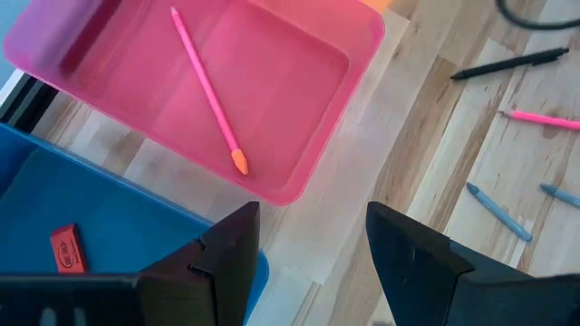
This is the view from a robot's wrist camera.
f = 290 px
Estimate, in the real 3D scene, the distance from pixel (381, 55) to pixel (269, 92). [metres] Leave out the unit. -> 0.128
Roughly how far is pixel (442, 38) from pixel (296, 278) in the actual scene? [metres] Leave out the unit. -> 0.303
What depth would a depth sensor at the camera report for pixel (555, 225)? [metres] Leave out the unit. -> 0.314
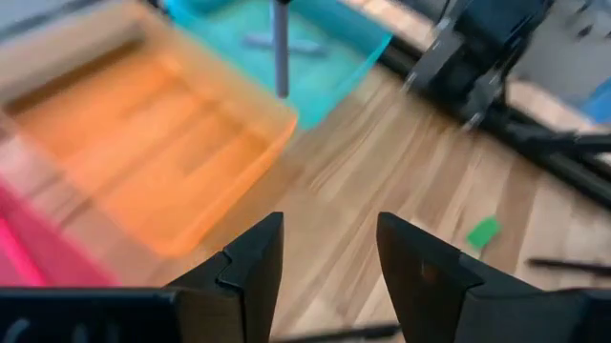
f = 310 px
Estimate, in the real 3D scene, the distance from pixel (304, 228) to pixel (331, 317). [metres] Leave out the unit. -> 0.092
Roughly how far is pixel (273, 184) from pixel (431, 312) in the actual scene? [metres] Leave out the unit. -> 0.288
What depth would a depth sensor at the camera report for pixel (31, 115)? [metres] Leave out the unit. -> 0.326
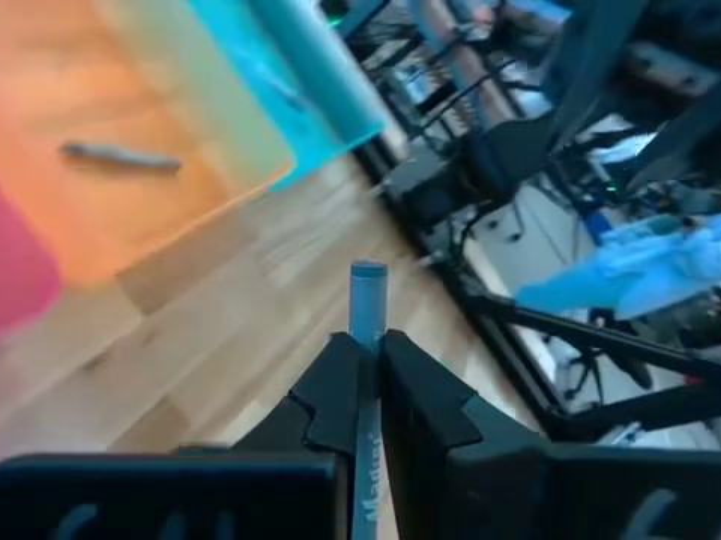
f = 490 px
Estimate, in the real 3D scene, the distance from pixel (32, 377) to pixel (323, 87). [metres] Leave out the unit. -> 0.461
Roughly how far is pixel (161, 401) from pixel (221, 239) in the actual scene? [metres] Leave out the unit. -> 0.141
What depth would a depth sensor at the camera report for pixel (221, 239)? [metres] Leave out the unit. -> 0.379
